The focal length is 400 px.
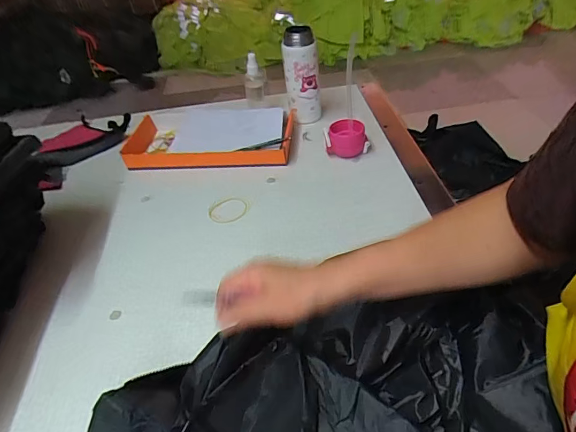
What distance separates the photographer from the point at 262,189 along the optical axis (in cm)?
70.3

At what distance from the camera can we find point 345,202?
0.661 meters

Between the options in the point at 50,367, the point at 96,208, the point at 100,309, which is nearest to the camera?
the point at 50,367

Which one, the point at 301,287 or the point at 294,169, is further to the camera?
the point at 294,169

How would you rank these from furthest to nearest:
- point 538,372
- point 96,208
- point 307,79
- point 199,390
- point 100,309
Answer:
point 307,79 > point 96,208 > point 100,309 > point 199,390 > point 538,372

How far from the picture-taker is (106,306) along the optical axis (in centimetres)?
55.5

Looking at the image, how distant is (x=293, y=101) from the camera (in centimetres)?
83.3

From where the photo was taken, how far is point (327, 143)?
722 millimetres

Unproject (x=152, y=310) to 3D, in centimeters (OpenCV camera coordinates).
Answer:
(-17.7, 12.4, 54.6)

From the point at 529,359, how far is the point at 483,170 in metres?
0.953

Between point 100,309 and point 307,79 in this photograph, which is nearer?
point 100,309

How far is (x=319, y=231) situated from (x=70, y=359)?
36.7cm

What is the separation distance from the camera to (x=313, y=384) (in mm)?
385

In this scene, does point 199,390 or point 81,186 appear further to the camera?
point 81,186

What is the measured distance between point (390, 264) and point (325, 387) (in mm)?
135

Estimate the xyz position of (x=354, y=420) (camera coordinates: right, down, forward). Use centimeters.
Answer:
(6.1, 18.6, 36.1)

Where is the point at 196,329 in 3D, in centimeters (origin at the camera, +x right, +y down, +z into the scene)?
(-11.3, 14.2, 51.6)

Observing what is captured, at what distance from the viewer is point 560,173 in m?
0.261

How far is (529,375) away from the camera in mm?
347

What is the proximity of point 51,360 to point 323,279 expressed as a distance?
0.366 m

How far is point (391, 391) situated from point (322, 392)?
7.3 centimetres

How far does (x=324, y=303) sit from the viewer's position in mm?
356

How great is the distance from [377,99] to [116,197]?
27.21 inches
